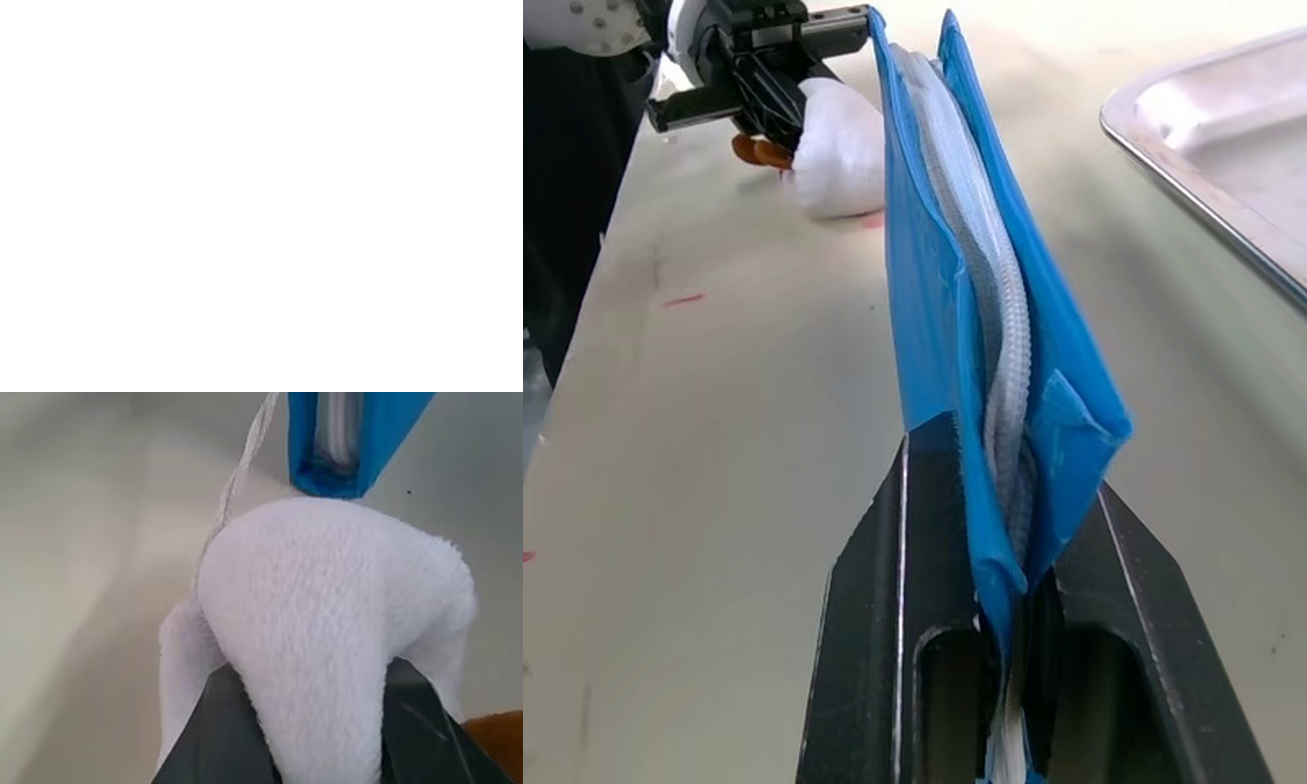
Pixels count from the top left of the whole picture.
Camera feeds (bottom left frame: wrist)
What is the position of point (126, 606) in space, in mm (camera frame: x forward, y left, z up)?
(120, 24, -3)

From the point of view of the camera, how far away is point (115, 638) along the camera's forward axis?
0.114m

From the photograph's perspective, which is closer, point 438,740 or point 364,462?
point 438,740

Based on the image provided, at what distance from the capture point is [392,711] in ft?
0.233

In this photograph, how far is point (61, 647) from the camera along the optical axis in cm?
11.1

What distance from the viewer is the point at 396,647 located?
81 millimetres

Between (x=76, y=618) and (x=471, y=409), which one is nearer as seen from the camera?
(x=76, y=618)

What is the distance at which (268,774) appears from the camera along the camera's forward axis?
6.3 centimetres

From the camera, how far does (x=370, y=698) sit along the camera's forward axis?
6.8 cm

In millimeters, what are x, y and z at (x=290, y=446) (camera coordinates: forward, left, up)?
(152, -6, 32)

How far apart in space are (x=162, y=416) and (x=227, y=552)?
8.9cm

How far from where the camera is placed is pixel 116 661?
0.365 ft

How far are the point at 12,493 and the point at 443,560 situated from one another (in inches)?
3.49

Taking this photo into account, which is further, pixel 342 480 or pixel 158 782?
pixel 342 480

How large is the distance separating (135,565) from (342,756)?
0.240 feet

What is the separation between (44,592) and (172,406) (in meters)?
0.066

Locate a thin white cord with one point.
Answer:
(258, 427)

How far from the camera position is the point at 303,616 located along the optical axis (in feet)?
0.234
